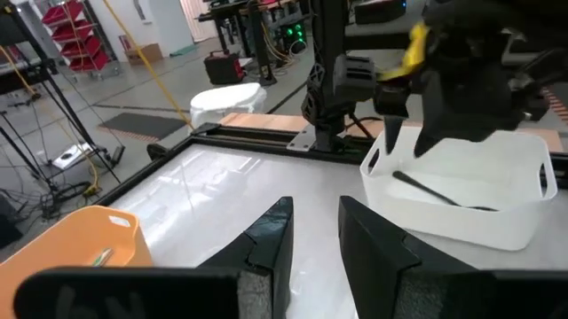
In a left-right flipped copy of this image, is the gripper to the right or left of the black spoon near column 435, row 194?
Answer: Right.
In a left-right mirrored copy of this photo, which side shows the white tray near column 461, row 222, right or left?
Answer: Left.
